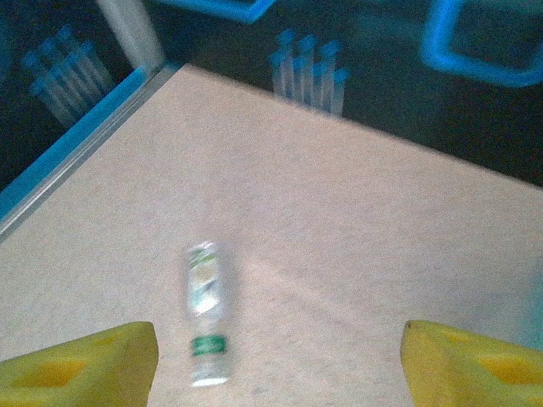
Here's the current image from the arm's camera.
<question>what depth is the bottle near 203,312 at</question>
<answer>approximately 38.8 cm</answer>
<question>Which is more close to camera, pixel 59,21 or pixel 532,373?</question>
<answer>pixel 532,373</answer>
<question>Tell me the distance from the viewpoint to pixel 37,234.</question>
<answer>approximately 53.9 cm</answer>
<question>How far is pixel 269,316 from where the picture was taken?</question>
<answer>approximately 43.3 cm</answer>
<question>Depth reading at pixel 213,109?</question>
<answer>approximately 64.0 cm</answer>
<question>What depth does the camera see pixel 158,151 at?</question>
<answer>approximately 60.0 cm</answer>
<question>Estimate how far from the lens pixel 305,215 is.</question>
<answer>approximately 50.2 cm</answer>
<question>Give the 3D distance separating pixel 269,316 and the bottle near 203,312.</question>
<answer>approximately 8.9 cm</answer>
